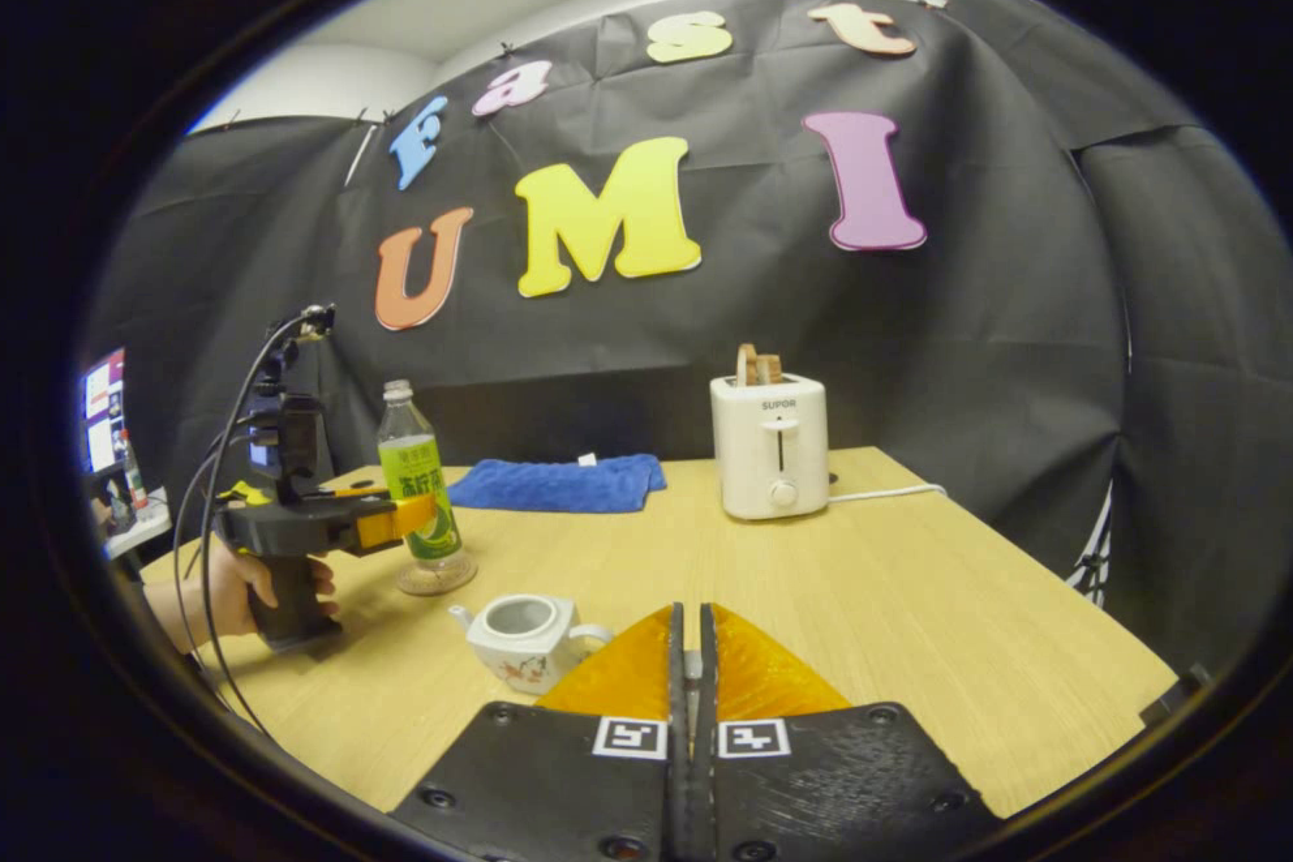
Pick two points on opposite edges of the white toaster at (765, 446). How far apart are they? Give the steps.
Real span ≈ 12.6 cm
Edges: (715, 449), (826, 444)
Span in the image = √((826 − 715)² + (449 − 444)²) = 111 px
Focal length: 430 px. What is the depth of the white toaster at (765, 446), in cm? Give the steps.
Depth = focal length × real span / span in the image = 430 × 12.6 / 111 = 48.8 cm
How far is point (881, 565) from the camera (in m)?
0.35
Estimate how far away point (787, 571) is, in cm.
36.4
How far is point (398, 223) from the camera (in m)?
0.78
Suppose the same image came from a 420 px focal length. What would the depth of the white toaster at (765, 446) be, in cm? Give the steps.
Depth = focal length × real span / span in the image = 420 × 12.6 / 111 = 47.7 cm
